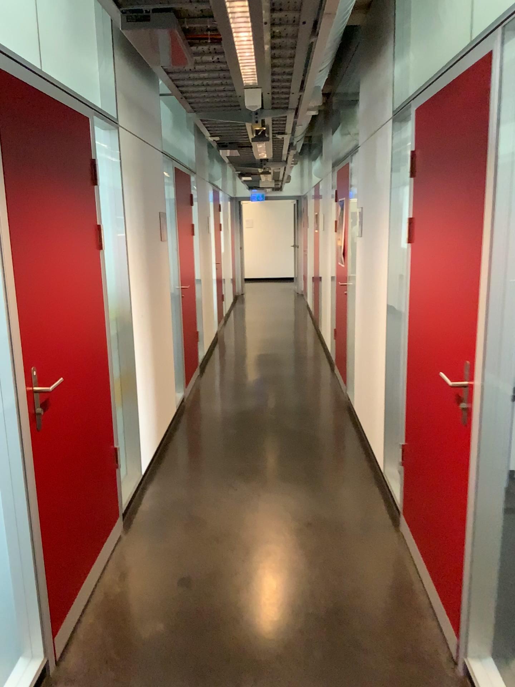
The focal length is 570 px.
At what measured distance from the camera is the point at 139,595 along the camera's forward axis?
8.33 feet

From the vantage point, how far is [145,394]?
11.9ft

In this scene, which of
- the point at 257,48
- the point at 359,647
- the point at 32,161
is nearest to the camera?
the point at 32,161

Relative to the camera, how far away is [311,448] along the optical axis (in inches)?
163

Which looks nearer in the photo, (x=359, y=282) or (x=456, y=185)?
(x=456, y=185)

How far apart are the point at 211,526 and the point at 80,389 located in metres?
1.14

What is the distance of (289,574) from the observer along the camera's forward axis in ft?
8.77

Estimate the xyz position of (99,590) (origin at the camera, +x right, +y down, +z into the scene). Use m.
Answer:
(-0.71, 1.15, 2.59)

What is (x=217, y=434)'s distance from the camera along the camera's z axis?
4422mm

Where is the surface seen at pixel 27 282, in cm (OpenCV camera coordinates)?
(-76, -18, 190)

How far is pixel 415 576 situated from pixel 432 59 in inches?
100

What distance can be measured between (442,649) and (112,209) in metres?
2.56

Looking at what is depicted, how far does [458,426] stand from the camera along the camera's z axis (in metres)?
2.12

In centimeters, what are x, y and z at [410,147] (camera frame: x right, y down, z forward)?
(74, -91, 276)

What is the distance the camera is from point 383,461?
139 inches

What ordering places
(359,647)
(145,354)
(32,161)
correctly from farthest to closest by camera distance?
(145,354), (359,647), (32,161)

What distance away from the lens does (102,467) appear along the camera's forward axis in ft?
9.18

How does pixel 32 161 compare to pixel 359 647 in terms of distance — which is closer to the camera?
pixel 32 161

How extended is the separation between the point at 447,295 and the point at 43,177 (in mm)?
1571

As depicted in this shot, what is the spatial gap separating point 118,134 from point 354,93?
6.44ft

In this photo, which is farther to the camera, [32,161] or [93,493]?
[93,493]

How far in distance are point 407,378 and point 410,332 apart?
218 mm

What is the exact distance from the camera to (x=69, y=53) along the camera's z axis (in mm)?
3043
